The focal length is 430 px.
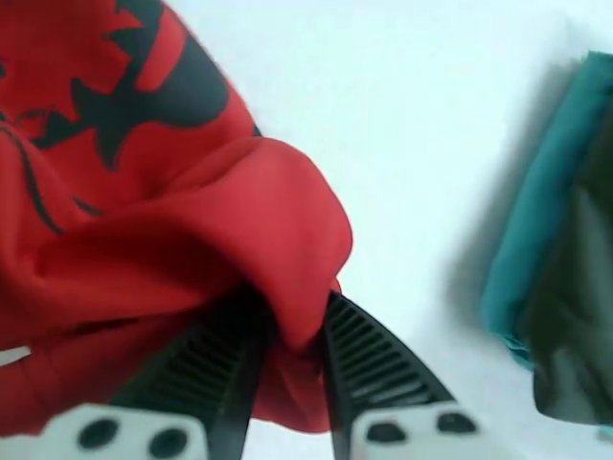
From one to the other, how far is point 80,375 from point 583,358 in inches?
6.05

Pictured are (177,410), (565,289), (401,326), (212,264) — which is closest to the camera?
(177,410)

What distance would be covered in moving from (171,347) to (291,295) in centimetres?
3.3

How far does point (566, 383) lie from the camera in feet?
0.46

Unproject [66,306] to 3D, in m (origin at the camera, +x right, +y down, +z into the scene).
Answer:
(-0.071, 0.022, 0.123)

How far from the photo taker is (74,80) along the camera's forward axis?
0.465 ft

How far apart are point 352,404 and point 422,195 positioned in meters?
0.12

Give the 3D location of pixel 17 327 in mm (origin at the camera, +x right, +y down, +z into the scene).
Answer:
(-86, 28, 125)

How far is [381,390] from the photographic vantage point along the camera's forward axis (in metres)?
0.09

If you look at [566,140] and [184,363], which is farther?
[566,140]

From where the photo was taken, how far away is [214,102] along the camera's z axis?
0.487 feet

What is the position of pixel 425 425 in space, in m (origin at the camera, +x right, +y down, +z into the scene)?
(0.019, 0.033, 0.074)

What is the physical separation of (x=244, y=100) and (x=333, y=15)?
5.3cm

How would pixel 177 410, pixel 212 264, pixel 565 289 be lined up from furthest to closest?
pixel 565 289, pixel 212 264, pixel 177 410

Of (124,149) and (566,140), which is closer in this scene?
(124,149)

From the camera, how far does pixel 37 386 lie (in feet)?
0.41

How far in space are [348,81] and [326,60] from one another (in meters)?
0.01

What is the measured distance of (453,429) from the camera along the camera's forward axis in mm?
75

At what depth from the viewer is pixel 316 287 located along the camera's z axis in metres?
0.12

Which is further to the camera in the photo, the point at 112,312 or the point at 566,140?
the point at 566,140

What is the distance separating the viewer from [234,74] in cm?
17.2

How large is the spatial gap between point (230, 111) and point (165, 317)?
72 mm

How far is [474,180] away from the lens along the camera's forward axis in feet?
0.61
